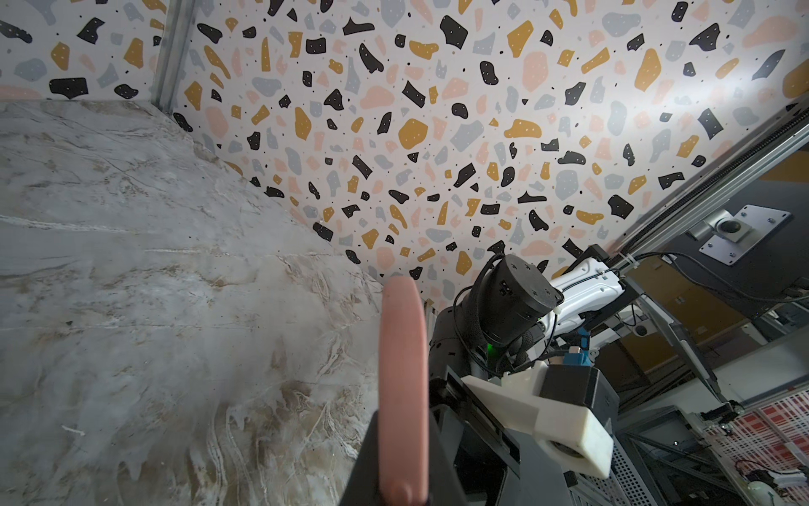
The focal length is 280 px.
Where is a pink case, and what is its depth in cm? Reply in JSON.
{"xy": [411, 441], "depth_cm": 5.7}
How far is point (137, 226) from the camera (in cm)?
41.1
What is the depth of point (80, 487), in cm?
23.5
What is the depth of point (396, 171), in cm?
67.2
